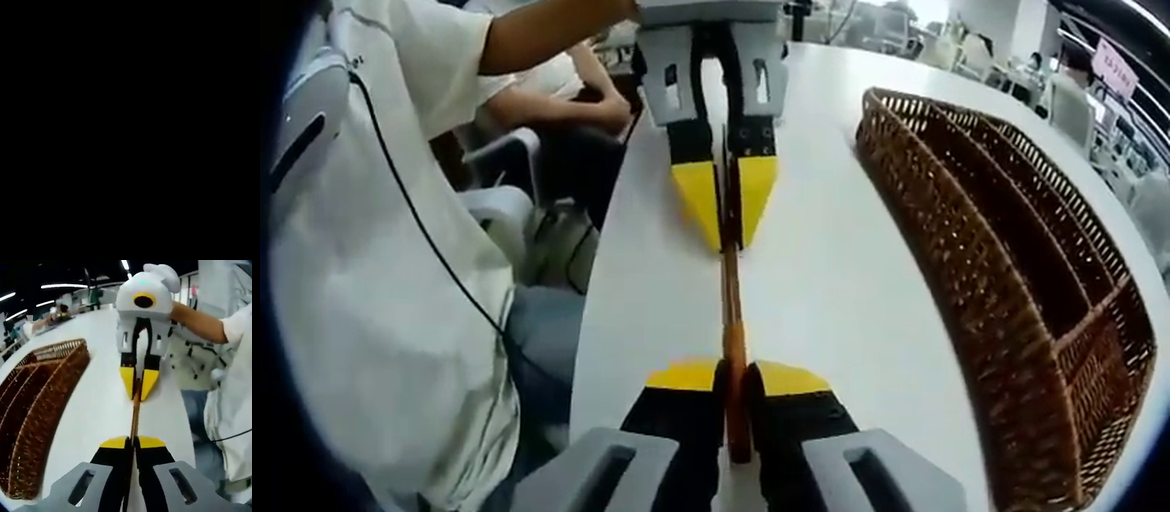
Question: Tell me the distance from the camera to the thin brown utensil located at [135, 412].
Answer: around 153 mm

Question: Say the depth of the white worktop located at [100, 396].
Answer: around 179 mm

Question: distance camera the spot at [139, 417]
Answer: around 150 mm

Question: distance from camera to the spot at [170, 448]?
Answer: around 115 mm

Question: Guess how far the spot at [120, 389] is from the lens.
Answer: around 188 mm

